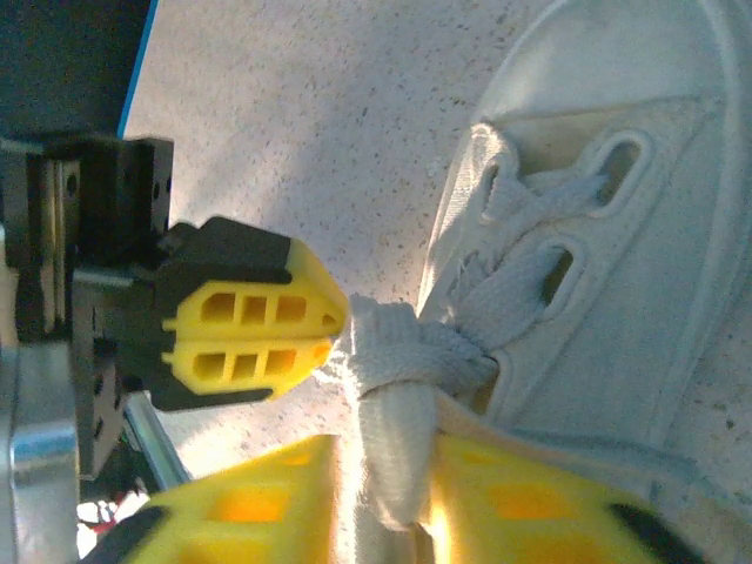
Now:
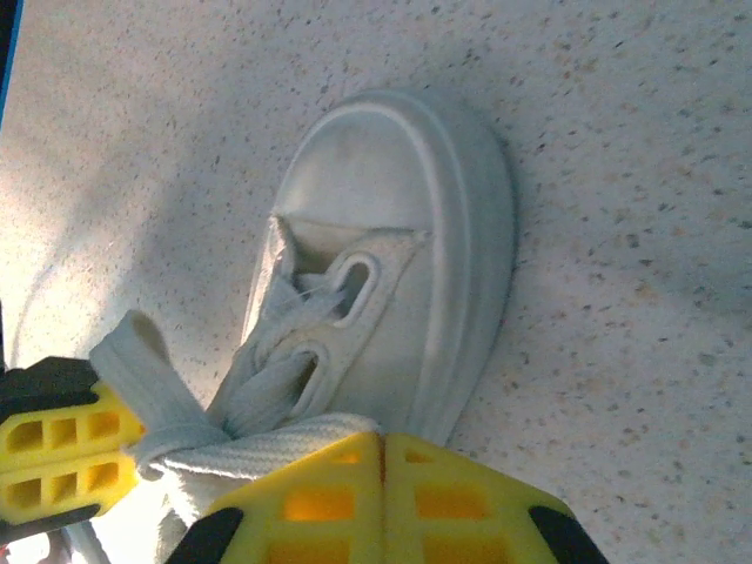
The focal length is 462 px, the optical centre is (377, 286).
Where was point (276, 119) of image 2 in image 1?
[438, 59]
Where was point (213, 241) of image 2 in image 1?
[357, 195]
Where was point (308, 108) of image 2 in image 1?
[479, 42]
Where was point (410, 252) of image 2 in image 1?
[696, 123]
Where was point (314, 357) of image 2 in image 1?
[565, 254]
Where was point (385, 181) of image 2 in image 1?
[659, 45]
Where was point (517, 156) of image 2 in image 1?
out of view
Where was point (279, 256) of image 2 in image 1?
[491, 162]
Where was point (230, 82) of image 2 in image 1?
[382, 32]
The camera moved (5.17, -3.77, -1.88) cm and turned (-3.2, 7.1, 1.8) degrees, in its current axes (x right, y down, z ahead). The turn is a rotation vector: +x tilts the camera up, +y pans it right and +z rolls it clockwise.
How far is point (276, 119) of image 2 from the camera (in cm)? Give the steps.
Same point in image 1: (438, 59)
Lens distortion: small
Corrected for the turn = (438, 59) rotated by (3.2, -7.1, -1.8) degrees = (374, 27)
Parallax in x = 374 − 276 = 98 px
Pixels from centre = 374 − 377 = -3 px
Depth = (focal length × move right − pixels from centre × move ahead) / parallax = (462 × 5.17 − (-3) × (-1.88)) / 98 = (2388.54 − 5.64) / 98 = 2382.9 / 98 = 24.3 cm
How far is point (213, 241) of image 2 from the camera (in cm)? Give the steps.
Same point in image 1: (357, 195)
Lens distortion: small
Corrected for the turn = (357, 195) rotated by (3.2, -7.1, -1.8) degrees = (295, 168)
Parallax in x = 295 − 213 = 82 px
Pixels from centre = 295 − 377 = -82 px
Depth = (focal length × move right − pixels from centre × move ahead) / parallax = (462 × 5.17 − (-82) × (-1.88)) / 82 = (2388.54 − 154.16) / 82 = 2234.38 / 82 = 27.2 cm
